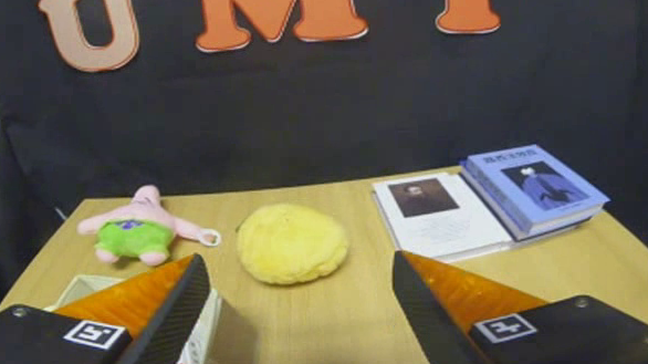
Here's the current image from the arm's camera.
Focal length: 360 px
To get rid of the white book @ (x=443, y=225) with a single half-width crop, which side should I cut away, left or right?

Right.

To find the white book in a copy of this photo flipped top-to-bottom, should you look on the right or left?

Right.

